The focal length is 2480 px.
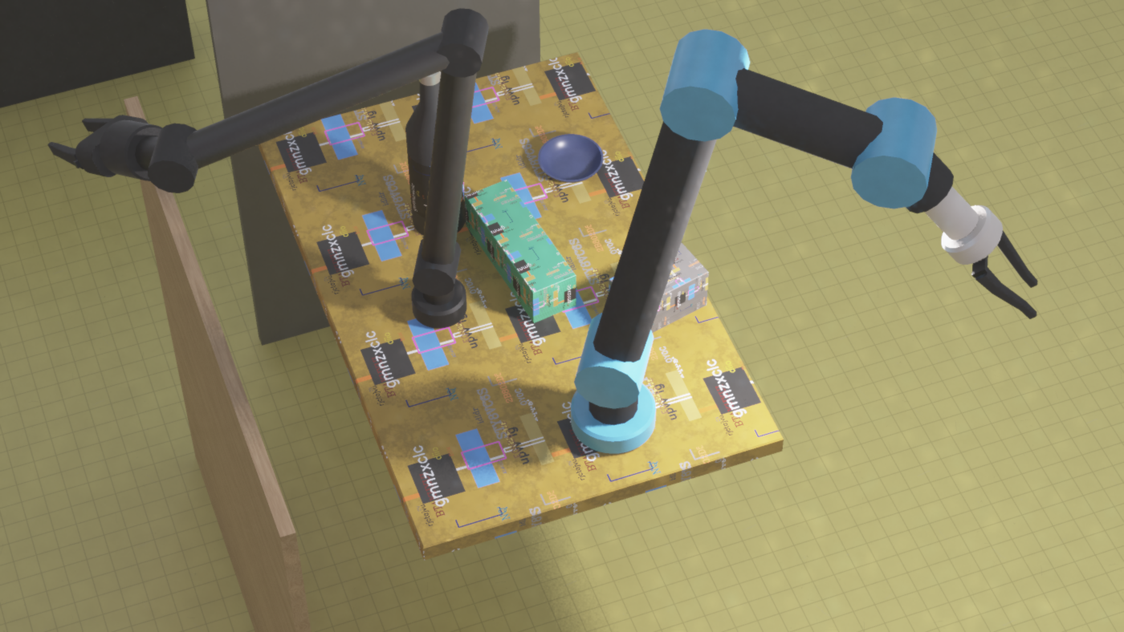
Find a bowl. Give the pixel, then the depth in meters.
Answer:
(570, 158), 3.628 meters

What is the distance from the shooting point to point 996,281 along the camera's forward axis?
288.5 cm

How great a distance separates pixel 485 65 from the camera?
4.02 metres

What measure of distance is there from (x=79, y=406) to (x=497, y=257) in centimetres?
110.5

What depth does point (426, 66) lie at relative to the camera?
119.10 inches

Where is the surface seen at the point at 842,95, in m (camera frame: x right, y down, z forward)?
(0.534, -0.421, 4.727)

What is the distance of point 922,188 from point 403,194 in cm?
102.0

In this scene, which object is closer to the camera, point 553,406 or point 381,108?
point 553,406

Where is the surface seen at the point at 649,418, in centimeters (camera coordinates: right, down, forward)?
(11.5, 13.5, 328.2)

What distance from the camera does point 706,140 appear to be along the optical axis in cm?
280.7

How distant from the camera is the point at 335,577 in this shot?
4031 mm

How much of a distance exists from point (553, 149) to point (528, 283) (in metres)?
0.31

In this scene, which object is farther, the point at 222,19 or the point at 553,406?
the point at 222,19

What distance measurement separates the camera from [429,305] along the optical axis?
3409 mm

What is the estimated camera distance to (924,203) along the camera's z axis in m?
2.83

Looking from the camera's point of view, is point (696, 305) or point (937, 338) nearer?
point (696, 305)

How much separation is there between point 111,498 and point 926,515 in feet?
4.44

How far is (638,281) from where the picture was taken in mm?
3040
